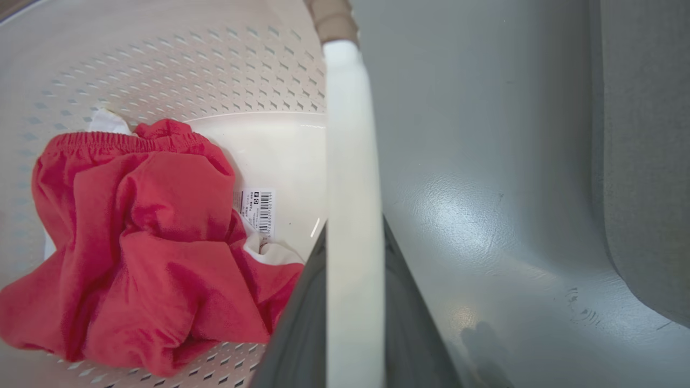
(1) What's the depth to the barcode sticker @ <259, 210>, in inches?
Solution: 8.8
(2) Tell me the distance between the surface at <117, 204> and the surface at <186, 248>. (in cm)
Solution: 5.0
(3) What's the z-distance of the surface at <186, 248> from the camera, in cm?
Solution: 15.6
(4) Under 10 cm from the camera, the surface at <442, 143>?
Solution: nope
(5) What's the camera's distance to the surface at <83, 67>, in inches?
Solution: 6.0
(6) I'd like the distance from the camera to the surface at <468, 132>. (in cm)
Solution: 20.2
